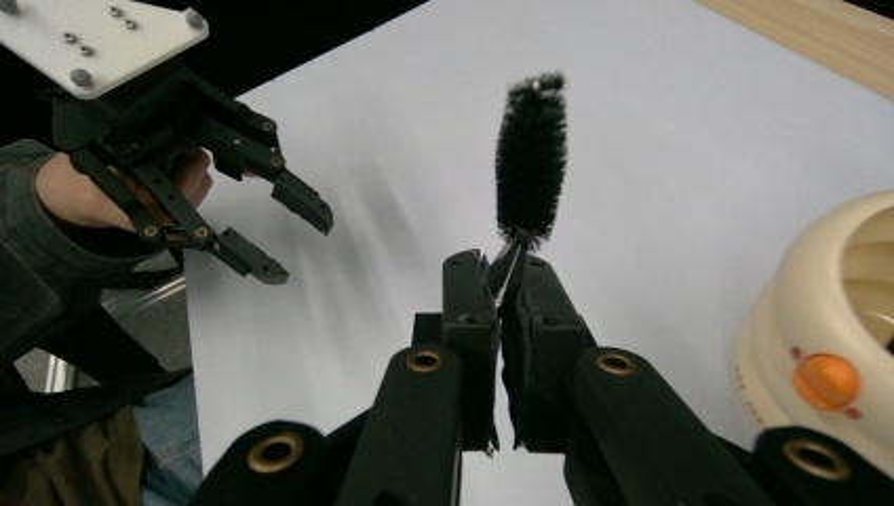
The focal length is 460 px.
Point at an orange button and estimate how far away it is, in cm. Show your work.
Pixel: (823, 378)
Edge pixels: (807, 400), (846, 361)
Size in the image = √((846 - 807)² + (400 - 361)²) = 55 px
Physical size ≈ 1.9 cm
Depth = focal length × physical size / size in the image = 460 × 1.9 / 55 = 15.9 cm
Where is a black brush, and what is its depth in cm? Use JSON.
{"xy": [532, 131], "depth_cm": 8.2}
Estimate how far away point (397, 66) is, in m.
0.463
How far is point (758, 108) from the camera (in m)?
0.317
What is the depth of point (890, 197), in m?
0.163
